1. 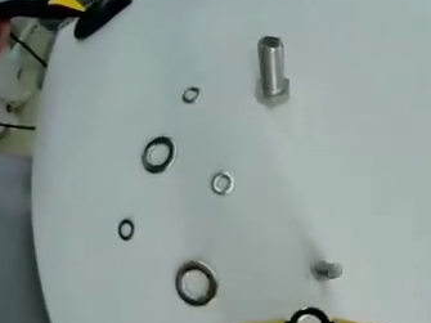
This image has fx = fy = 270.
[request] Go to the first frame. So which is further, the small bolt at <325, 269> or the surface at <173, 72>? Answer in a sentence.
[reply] Checking the small bolt at <325, 269> against the surface at <173, 72>, the farther from the camera turns out to be the surface at <173, 72>.
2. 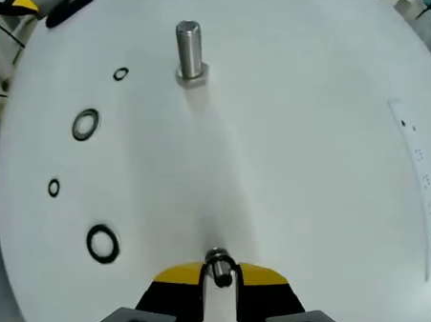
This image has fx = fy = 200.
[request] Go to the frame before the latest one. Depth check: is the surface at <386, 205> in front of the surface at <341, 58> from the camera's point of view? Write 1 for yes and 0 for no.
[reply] 1
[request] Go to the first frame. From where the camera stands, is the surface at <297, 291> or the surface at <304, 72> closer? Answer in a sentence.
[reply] Depth-wise, of the surface at <297, 291> and the surface at <304, 72>, the nearer is the surface at <297, 291>.
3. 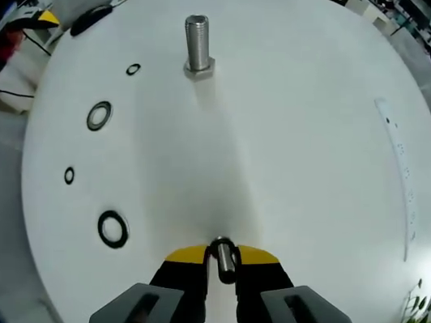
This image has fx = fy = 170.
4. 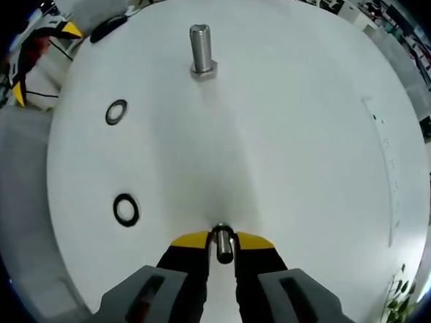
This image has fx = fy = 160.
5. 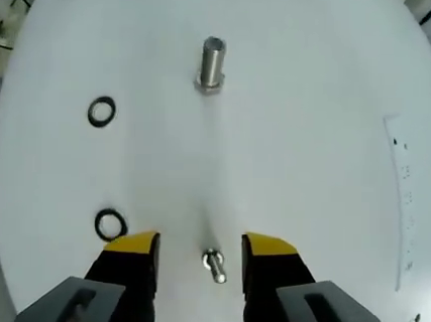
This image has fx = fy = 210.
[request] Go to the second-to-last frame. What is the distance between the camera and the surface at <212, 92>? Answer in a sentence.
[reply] The range from the camera to the surface at <212, 92> is 15.9 centimetres.
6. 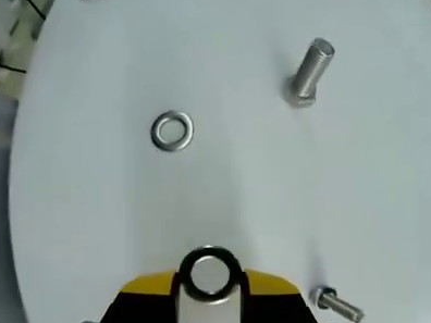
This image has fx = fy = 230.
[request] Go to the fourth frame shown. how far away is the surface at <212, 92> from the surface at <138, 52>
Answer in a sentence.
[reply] The actual distance between the surface at <138, 52> and the surface at <212, 92> is close to 15.4 centimetres.
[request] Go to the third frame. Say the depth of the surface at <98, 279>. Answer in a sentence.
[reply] The estimated depth of the surface at <98, 279> from the camera is 11.1 centimetres.
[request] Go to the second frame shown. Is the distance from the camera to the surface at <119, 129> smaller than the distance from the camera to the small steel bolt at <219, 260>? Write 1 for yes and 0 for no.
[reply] 0
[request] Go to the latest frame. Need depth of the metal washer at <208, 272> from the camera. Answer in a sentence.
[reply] The distance from the camera to the metal washer at <208, 272> is 15.5 centimetres.
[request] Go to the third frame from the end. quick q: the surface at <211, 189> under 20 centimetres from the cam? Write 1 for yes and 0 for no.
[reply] 1
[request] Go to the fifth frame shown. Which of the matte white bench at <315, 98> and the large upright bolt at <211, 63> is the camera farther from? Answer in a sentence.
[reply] Between the matte white bench at <315, 98> and the large upright bolt at <211, 63>, the one lying at greater depth is the matte white bench.
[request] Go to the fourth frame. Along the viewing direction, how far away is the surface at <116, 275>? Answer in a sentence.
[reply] The z-distance from the camera to the surface at <116, 275> is 12.0 centimetres.
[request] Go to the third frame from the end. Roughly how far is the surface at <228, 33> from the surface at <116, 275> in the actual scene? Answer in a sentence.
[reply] Between the surface at <228, 33> and the surface at <116, 275>, the distance is 37.3 centimetres.
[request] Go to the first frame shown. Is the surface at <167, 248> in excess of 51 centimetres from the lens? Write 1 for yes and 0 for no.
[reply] 0
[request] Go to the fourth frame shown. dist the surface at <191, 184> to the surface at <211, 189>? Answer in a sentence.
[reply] A string stretched from the surface at <191, 184> to the surface at <211, 189> would measure 1.9 centimetres.
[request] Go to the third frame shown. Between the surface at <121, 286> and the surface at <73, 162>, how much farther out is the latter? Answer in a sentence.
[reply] The distance from the camera to the surface at <73, 162> exceeds that to the surface at <121, 286> by 2.6 centimetres.
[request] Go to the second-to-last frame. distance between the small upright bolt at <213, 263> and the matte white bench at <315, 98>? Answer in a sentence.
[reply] In the real scene, the small upright bolt at <213, 263> and the matte white bench at <315, 98> are separated by 21.7 centimetres, point to point.
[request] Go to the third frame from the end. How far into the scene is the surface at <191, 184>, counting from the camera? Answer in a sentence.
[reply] The camera is separated from the surface at <191, 184> by 14.1 centimetres.
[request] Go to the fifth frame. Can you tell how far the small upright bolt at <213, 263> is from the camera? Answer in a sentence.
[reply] The camera sees the small upright bolt at <213, 263> at a depth of 18.4 centimetres.
